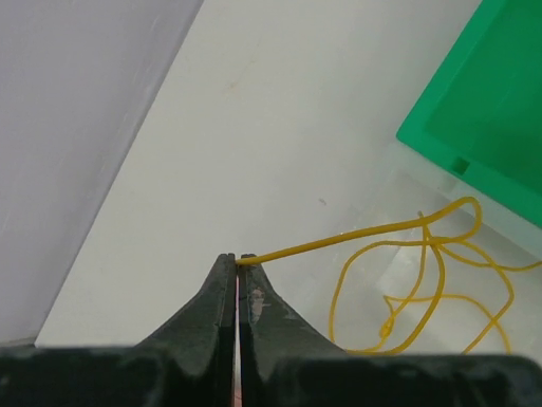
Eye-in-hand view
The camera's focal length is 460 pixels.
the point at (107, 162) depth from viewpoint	50.5 centimetres
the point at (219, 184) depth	40.2 centimetres
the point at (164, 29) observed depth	45.1 centimetres
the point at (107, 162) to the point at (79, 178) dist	3.5 centimetres
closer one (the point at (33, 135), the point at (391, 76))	The point at (391, 76)
